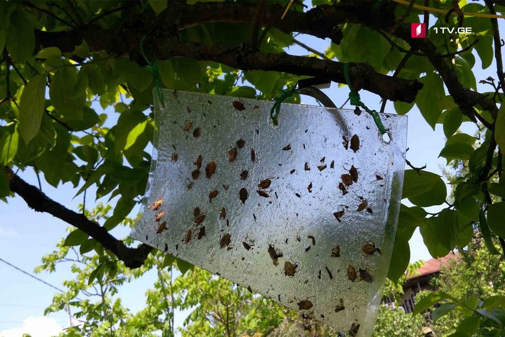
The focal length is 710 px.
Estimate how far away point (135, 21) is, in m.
0.877
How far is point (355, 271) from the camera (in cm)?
58.3
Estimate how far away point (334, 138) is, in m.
0.604
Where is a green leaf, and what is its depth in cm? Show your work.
Position in the image: (32, 107)
Edges: (25, 143), (37, 75)
Size in pixels = √((37 − 25)² + (143 − 75)²) = 69 px
Physical size ≈ 7.4 cm
Distance = focal length × physical size / size in pixels = 710 × 7.4 / 69 = 76.1 cm
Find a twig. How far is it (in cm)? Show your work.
Position in the image: (397, 72)
Edges: (380, 112), (411, 48)
Size in pixels = √((411 − 380)² + (112 − 48)²) = 71 px
Physical size ≈ 7.4 cm
Distance = focal length × physical size / size in pixels = 710 × 7.4 / 71 = 74.0 cm
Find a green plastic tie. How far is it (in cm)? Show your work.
Position in the image: (360, 104)
Edges: (343, 64), (383, 133)
Size in pixels = √((383 − 343)² + (133 − 64)²) = 80 px
Physical size ≈ 6.8 cm
Distance = focal length × physical size / size in pixels = 710 × 6.8 / 80 = 60.4 cm
